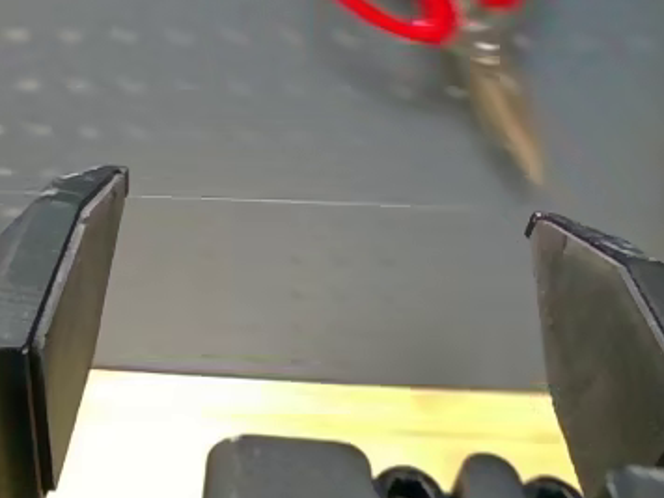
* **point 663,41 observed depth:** 0.287 metres
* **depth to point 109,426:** 0.407 metres
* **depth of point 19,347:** 0.074 metres
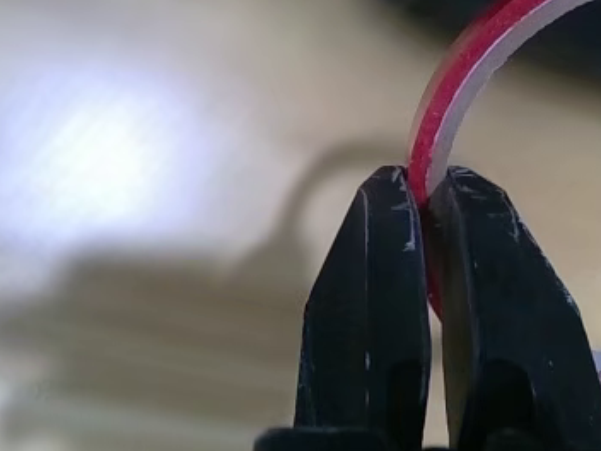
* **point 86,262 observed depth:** 0.219 metres
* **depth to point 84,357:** 0.218 metres
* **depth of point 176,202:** 0.226 metres
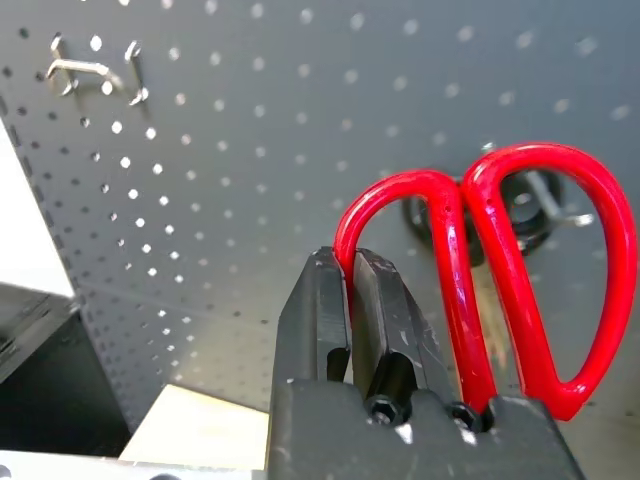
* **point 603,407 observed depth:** 0.254 metres
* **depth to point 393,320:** 0.087 metres
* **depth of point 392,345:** 0.080 metres
